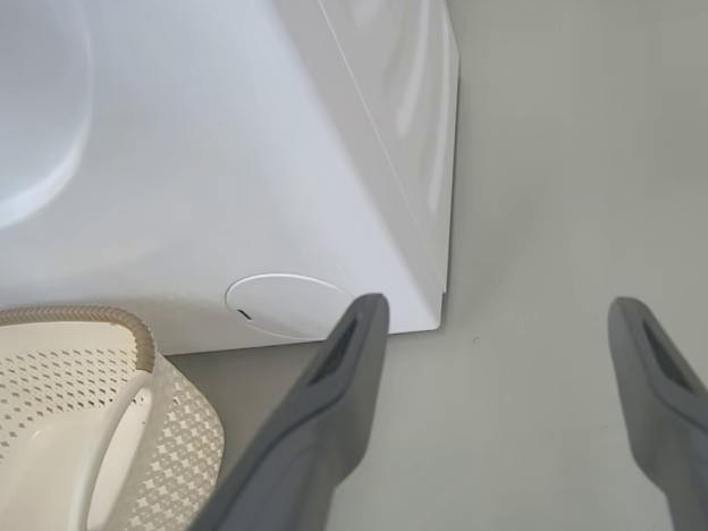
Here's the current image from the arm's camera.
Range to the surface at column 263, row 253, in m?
approximately 0.41 m
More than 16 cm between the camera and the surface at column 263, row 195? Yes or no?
yes
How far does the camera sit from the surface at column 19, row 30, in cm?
approximately 30 cm
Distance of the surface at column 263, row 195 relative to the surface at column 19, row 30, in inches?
approximately 6 in
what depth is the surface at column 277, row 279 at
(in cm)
approximately 43 cm
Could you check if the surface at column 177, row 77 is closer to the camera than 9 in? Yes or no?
no
